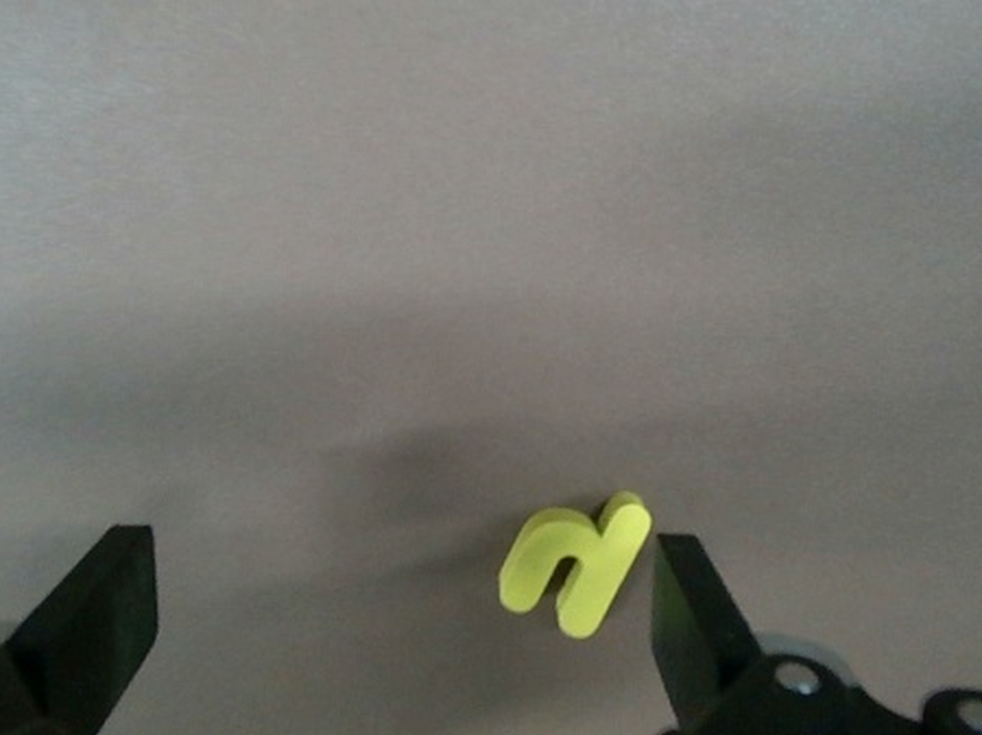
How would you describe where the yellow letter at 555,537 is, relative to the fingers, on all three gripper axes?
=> Right by 3.1cm, up by 0.0cm and forward by 1.5cm
